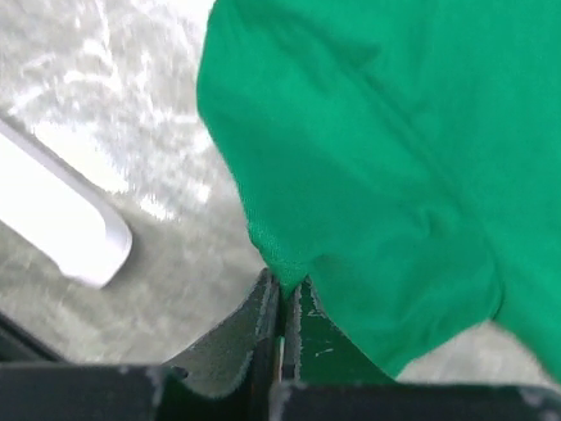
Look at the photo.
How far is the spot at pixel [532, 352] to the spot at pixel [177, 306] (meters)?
0.180 meters
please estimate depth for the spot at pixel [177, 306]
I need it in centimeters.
24.2 centimeters
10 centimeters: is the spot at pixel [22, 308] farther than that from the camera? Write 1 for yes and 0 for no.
1
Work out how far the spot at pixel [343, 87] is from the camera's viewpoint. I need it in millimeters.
233 millimeters
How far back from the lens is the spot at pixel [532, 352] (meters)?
0.249 meters
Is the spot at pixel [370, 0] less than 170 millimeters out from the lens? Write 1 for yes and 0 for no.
0
